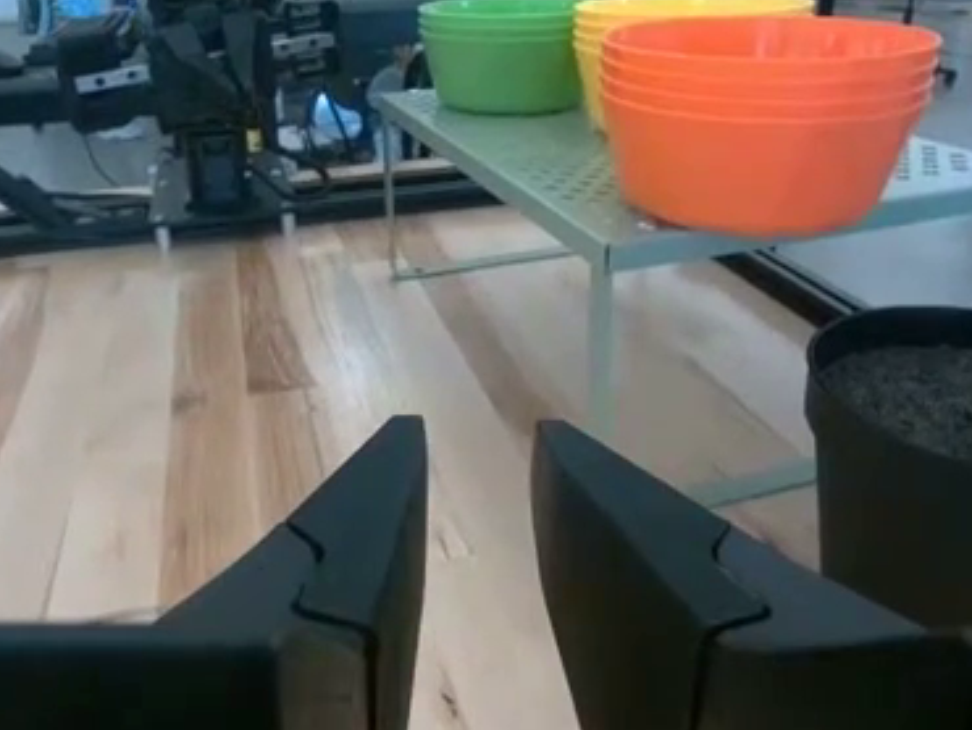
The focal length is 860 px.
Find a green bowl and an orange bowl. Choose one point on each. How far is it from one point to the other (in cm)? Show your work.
Green bowl: pixel (503, 77), depth: about 49.7 cm
Orange bowl: pixel (729, 177), depth: about 29.9 cm
Offset in the image plane: about 10.4 cm
Depth offset = 49.7 - 29.9 = 19.8 cm
Straight-line distance = sqrt(offset in the image plane^2 + depth offset^2) = sqrt(10.4^2 + 19.8^2) = 22.4 cm
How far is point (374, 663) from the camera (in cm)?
6.0
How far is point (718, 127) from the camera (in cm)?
29.0
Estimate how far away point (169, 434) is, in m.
0.453
